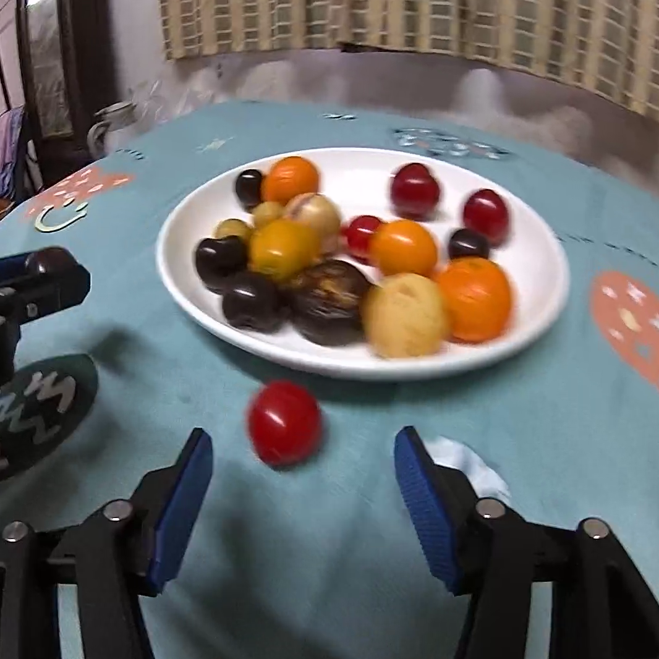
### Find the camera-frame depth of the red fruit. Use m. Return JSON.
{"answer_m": 0.137}

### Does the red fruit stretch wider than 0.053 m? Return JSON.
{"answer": false}

